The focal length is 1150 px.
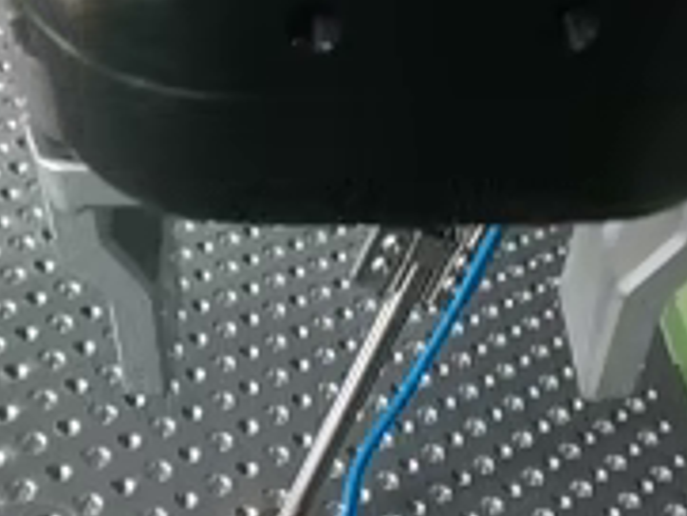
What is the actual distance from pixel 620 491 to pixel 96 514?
205 millimetres

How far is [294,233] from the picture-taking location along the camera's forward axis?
1.647ft

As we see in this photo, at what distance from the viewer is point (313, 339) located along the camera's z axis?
44.5 centimetres

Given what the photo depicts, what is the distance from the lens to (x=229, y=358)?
0.417 m

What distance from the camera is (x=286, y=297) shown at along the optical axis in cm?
46.1

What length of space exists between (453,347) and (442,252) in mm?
192

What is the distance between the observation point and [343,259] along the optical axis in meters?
0.499

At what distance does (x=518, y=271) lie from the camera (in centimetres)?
54.7

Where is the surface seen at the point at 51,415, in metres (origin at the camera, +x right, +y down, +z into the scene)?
(-0.093, 0.050, 0.362)

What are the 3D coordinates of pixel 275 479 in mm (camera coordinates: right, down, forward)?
(-22, 73, 375)

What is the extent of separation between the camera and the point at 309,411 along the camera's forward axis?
1.343 feet

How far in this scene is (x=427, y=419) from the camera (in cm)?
43.6

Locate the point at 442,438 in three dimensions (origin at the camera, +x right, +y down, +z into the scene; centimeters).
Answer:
(3.6, 6.7, 42.5)

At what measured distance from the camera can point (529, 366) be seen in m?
0.485

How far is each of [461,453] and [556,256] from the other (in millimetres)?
176
